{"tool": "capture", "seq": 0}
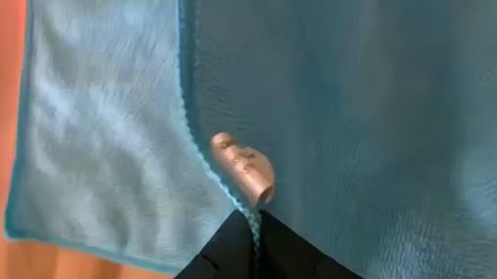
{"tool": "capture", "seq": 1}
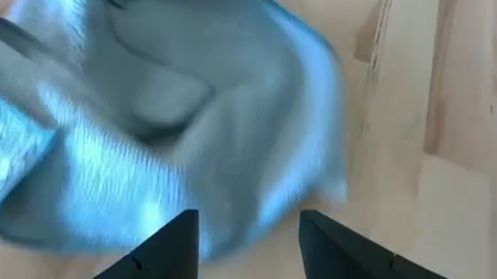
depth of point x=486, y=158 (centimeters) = 23.5
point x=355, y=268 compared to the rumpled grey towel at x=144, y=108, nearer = point x=355, y=268
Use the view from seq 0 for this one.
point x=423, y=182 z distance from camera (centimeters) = 14.7
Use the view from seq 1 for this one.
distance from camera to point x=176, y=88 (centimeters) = 21.0
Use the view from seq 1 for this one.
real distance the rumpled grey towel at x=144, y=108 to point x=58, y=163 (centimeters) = 5.8
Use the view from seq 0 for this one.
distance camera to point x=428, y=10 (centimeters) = 14.7
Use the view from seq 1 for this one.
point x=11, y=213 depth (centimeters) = 15.2
